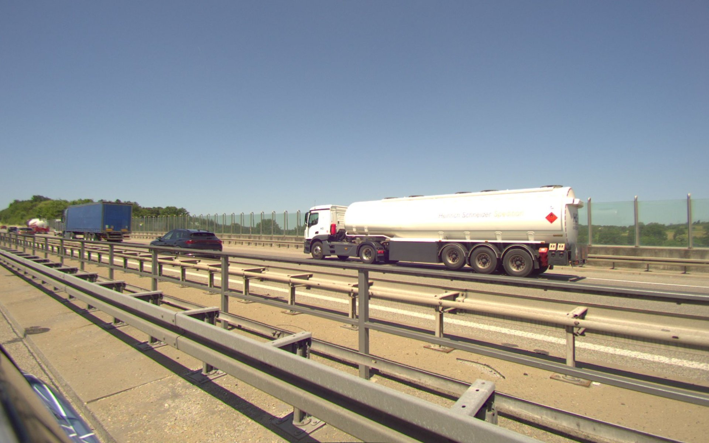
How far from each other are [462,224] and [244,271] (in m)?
10.4

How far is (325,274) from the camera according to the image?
13.2 meters

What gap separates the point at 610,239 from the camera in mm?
12074

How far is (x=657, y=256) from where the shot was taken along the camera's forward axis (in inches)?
695

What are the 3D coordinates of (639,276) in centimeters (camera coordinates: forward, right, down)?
(1553, 1223, 232)

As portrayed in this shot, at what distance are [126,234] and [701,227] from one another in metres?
40.1

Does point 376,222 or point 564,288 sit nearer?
point 564,288

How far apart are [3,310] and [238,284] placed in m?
4.71

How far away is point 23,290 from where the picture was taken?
26.5 ft

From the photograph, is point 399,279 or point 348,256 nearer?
point 399,279

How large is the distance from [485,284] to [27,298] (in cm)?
1122

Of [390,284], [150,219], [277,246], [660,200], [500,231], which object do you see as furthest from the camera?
[150,219]

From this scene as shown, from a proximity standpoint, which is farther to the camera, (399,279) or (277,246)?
(277,246)

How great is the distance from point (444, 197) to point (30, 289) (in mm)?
14258

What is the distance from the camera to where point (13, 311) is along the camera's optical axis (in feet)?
20.1

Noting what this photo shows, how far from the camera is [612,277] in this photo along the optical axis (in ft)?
49.6

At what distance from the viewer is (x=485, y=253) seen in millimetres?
14484

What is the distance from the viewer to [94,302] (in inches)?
266

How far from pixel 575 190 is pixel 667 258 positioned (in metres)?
7.61

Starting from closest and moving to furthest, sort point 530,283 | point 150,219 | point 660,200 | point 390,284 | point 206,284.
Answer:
point 206,284
point 390,284
point 530,283
point 660,200
point 150,219

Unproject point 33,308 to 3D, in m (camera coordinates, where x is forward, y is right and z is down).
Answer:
(6.36, -5.44, 1.48)

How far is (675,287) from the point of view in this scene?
1177 centimetres

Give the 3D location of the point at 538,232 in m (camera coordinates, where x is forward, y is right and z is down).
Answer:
(13.42, 6.93, 0.41)
